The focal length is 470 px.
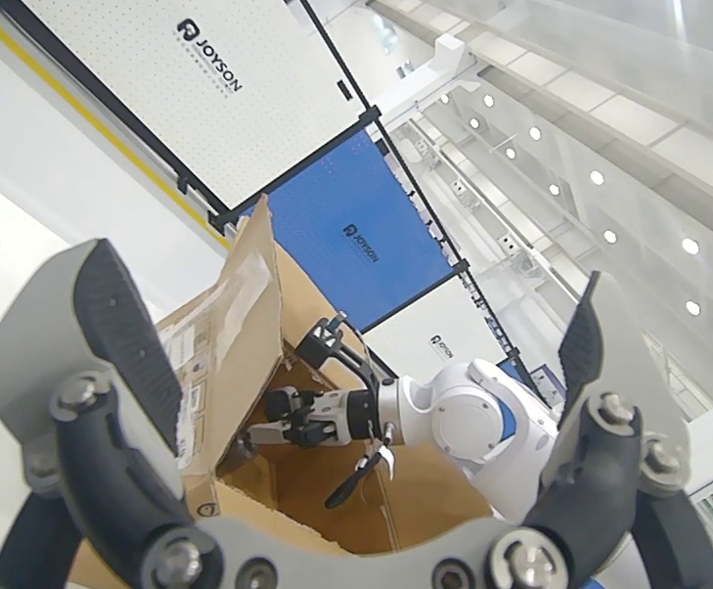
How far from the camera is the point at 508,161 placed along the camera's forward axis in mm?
8295

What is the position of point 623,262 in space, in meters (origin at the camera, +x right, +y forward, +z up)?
(4.252, 7.362, 0.497)

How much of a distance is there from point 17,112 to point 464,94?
803.8 cm

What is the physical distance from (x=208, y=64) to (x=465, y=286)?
2.453m

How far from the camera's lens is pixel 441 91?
8.127 metres

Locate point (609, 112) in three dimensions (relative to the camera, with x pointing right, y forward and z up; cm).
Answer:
(375.6, 663.7, 269.4)

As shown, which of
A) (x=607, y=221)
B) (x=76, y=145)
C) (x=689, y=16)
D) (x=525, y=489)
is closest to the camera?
(x=525, y=489)

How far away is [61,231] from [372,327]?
8.203 feet

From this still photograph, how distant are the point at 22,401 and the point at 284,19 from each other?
8.320 ft

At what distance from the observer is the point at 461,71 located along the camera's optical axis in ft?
26.616

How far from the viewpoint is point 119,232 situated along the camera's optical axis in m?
1.907

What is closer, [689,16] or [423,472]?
[423,472]

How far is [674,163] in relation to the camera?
233.39 inches

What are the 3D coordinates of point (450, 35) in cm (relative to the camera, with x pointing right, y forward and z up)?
(164.2, 775.0, 451.3)

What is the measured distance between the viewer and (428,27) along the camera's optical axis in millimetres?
7848

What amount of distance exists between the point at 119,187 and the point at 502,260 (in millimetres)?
6244

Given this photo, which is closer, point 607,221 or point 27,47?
point 27,47

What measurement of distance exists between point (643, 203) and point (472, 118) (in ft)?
10.753

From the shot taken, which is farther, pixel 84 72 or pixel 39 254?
pixel 84 72

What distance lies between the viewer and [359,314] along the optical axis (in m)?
3.627

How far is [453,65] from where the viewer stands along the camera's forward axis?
782.8cm

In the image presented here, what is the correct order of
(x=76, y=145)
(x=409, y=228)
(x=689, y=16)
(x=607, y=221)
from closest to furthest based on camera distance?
(x=76, y=145)
(x=409, y=228)
(x=689, y=16)
(x=607, y=221)

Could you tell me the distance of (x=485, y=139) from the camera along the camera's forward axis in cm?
839.4
